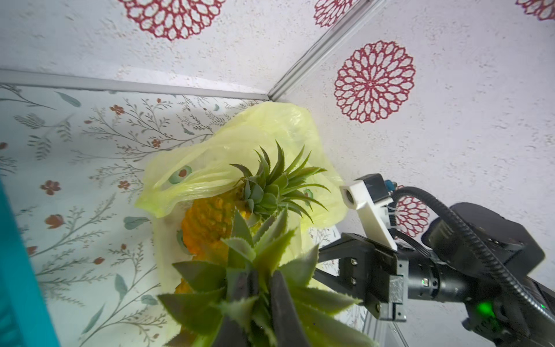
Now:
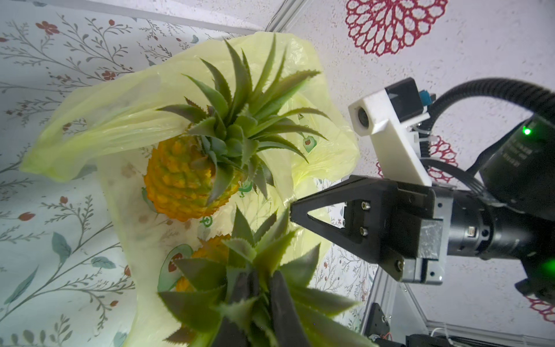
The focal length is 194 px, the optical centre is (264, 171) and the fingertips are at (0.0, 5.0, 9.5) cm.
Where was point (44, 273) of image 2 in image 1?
[109, 308]
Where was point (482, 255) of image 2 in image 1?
[437, 299]
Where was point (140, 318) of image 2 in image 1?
out of view
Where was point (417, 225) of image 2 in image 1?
[387, 279]
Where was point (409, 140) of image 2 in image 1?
[380, 216]
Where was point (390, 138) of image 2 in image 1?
[368, 213]
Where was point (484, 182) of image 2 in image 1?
[432, 246]
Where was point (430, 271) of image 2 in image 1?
[398, 312]
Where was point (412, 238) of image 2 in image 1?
[385, 288]
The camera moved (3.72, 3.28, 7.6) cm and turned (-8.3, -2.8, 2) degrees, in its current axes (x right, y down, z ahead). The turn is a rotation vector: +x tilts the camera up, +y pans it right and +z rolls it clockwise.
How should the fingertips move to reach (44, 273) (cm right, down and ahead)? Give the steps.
In image 1: (109, 308)
Lens distortion: small
With the camera's turn undone = (109, 308) rotated by (8.3, 2.8, -2) degrees = (140, 270)
Parallax in x = 140 - 44 = 96 px
Pixels from centre = 140 - 264 = -124 px
Depth = (focal length · move right - pixels from centre · move ahead) / parallax = (194 · 3.72 - (-124) · 7.6) / 96 = (721.68 - (-942.4)) / 96 = 1664.08 / 96 = 17.3 cm
Right of the camera ≈ -19.7 cm
Down from the camera ≈ 8.6 cm
From the fingertips = (right, down, depth) - fingertips = (-19.7, 8.6, 17.3) - (0.0, 5.0, 9.5) = (-19.7, 3.6, 7.8) cm
Is that point where the fingertips would close? no
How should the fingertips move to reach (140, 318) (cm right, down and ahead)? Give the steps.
In image 1: out of view, so can't triangulate
Depth by eye ≈ 20.6 cm
Right of the camera ≈ -13.1 cm
Down from the camera ≈ 14.6 cm
From the fingertips = (right, down, depth) - fingertips = (-13.1, 14.6, 20.6) - (0.0, 5.0, 9.5) = (-13.1, 9.6, 11.1) cm
Is that point where the fingertips would close? no
